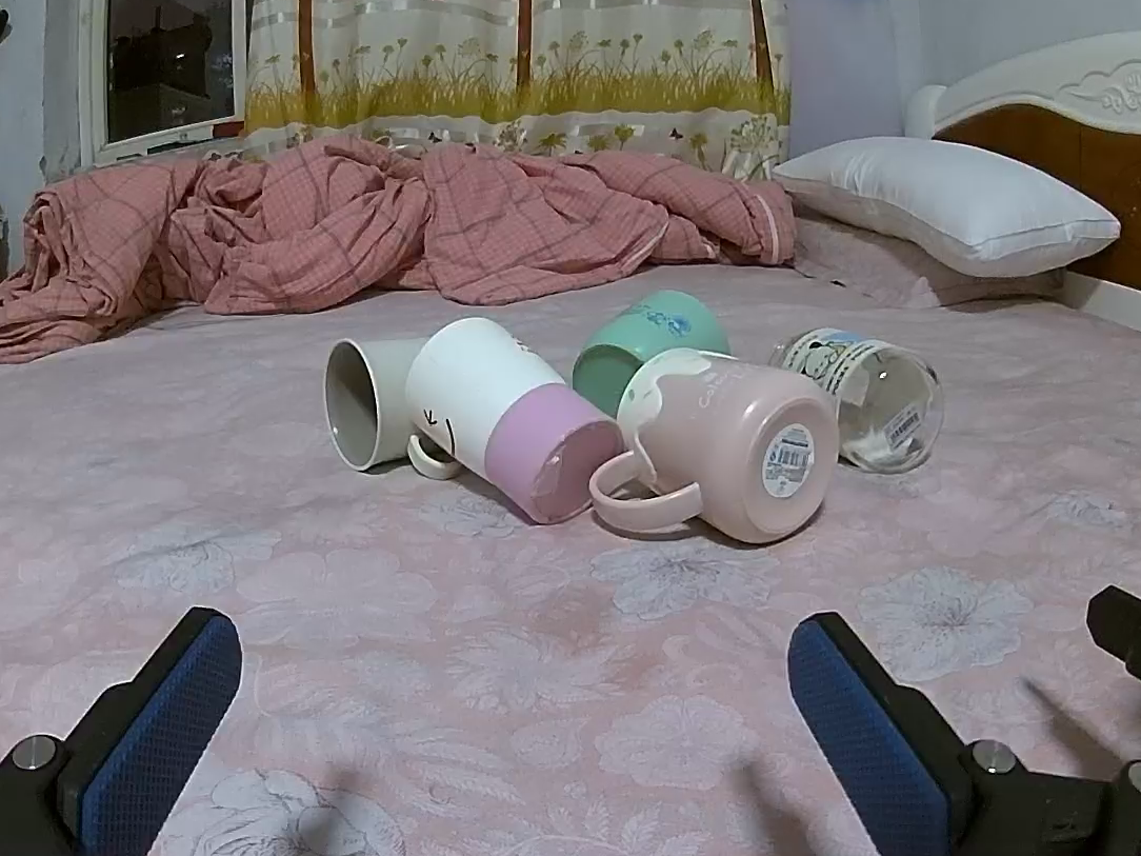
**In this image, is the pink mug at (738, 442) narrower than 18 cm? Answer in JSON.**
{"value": true}

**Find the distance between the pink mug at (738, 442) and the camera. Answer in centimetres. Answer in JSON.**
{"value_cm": 26.3}

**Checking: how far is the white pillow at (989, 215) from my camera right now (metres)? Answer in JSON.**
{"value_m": 0.690}

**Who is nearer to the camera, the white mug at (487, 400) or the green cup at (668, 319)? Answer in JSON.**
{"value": "white mug"}

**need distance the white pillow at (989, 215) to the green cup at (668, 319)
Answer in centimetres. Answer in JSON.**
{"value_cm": 66.3}

